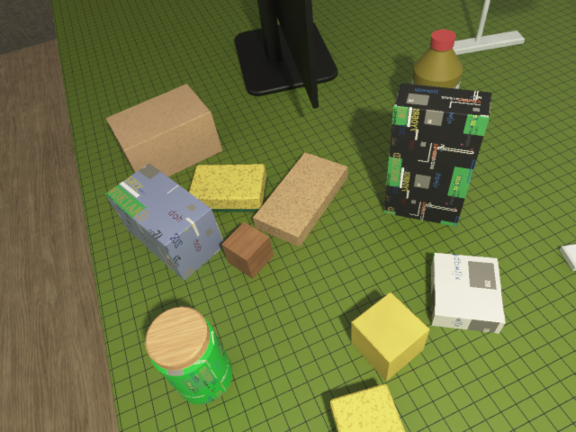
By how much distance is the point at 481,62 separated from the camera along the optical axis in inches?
31.20

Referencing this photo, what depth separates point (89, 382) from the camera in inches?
46.77

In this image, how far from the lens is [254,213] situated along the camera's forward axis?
628 mm

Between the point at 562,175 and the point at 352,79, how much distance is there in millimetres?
373

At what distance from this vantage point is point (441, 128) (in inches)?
18.47

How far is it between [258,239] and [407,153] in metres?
0.202

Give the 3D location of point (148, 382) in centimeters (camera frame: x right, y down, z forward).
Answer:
(-15.3, 18.3, 49.1)

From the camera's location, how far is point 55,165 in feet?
5.778

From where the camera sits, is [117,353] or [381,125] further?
[381,125]

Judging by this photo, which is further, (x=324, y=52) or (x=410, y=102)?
(x=324, y=52)

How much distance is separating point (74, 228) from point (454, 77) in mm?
1361

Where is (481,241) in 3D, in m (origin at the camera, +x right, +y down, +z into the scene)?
(0.241, 0.032, 0.560)

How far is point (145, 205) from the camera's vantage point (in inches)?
21.76

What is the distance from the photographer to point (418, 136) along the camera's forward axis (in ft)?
1.598

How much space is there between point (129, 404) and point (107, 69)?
0.688 metres

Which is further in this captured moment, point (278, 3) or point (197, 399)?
point (278, 3)

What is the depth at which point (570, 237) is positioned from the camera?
1.806 feet

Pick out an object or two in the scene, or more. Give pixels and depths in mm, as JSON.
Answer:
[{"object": "box", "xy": [434, 150], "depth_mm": 495}, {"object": "cube", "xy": [247, 249], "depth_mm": 538}, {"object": "monitor", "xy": [278, 63], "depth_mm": 841}, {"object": "sponge", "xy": [230, 187], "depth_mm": 622}]
